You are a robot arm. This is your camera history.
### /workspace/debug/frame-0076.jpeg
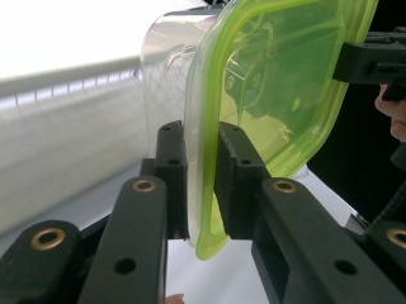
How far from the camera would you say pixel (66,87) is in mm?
413 millimetres

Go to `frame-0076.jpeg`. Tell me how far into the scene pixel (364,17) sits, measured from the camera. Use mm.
176 millimetres

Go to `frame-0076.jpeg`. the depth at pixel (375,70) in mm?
177 millimetres

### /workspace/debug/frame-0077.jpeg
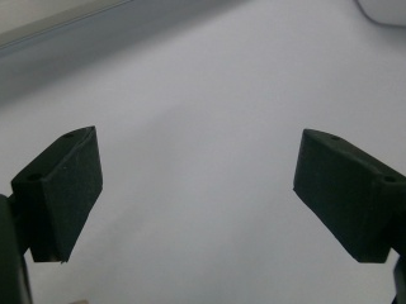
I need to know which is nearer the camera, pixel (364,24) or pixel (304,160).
pixel (304,160)

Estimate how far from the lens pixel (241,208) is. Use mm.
196 millimetres

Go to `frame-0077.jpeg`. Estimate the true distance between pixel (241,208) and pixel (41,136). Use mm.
142 millimetres

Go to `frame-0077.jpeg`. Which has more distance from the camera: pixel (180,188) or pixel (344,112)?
pixel (344,112)

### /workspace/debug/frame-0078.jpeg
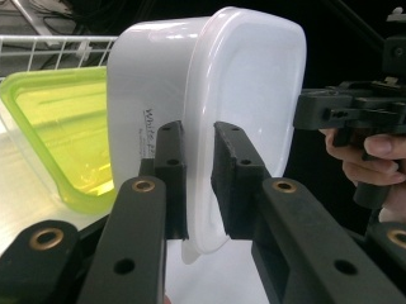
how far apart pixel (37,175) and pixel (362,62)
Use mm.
1220 millimetres

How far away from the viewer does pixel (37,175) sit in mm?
193 millimetres

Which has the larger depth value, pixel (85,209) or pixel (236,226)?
pixel (85,209)

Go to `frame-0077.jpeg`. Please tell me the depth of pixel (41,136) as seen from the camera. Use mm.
168 millimetres

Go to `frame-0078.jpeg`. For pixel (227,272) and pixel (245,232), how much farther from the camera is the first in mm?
398 millimetres

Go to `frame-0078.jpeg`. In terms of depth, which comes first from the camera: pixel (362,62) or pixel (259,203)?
pixel (259,203)

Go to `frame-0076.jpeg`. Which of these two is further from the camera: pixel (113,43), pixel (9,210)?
pixel (113,43)

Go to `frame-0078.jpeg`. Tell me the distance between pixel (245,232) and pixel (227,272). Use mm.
441 millimetres

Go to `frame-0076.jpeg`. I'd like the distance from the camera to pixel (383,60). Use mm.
176 millimetres

